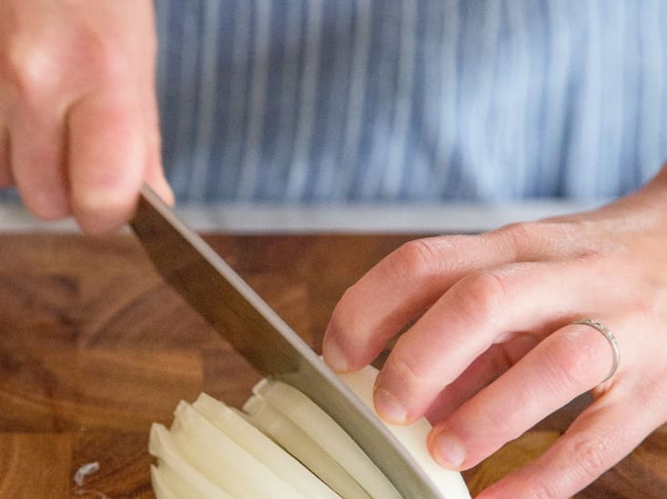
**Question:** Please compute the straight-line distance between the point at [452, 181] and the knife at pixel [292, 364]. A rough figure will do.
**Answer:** ~187 mm.

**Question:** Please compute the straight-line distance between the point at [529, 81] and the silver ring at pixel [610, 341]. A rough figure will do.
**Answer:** ~186 mm.

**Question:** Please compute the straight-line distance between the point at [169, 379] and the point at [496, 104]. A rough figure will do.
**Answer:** ~184 mm.

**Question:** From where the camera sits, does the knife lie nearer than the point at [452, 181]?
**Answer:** Yes.

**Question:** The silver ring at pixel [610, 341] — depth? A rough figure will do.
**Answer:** ~570 mm.

